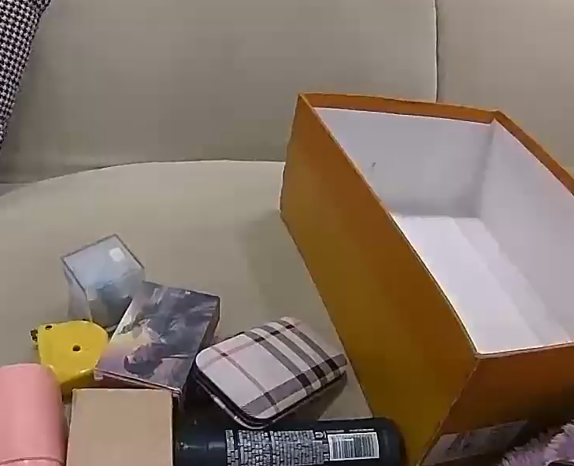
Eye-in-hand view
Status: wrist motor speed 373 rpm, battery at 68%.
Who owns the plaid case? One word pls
Unknown

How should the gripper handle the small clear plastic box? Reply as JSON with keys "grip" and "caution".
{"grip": "light pinch on opposite sides", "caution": "clear plastic may crack or scratch, so keep the force low"}

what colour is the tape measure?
Yellow

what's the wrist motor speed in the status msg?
373 rpm

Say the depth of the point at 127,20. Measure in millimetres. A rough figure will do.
595 millimeters

